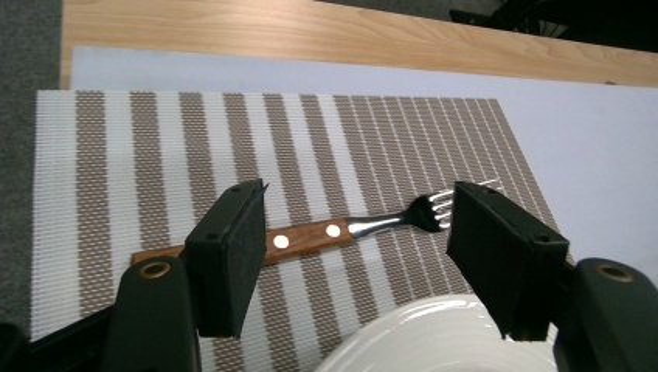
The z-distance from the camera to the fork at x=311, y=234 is 161 millimeters.
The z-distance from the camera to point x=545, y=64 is 375 millimeters.
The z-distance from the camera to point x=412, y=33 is 308 millimeters.
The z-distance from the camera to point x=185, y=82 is 182 millimeters.
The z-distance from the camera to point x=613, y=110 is 343 millimeters.
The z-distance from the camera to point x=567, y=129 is 299 millimeters.
